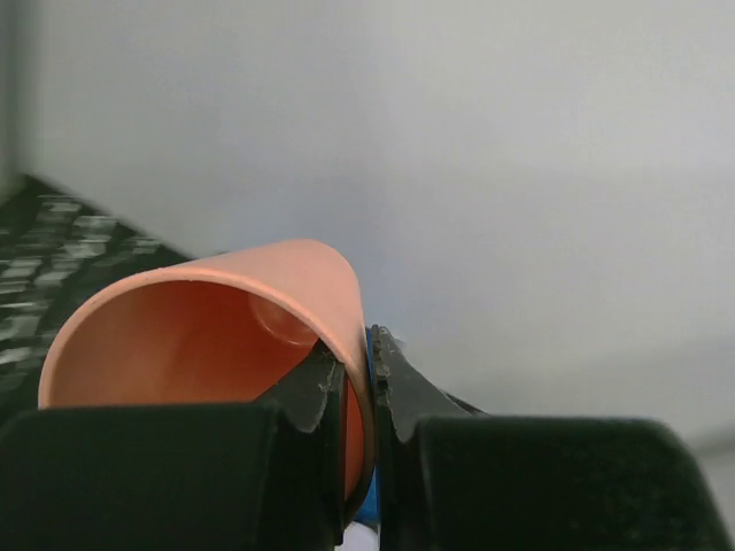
Prompt: Estimate the camera's range to pixel column 455, row 397. Give it in cm.
Response: 85.3 centimetres

Prompt: Distance from pixel column 628, row 59 to pixel column 461, row 96 (cm)?
Response: 15.2 centimetres

Prompt: does pixel column 689, row 92 sit closer to the lens than pixel column 639, row 336 does
Response: Yes

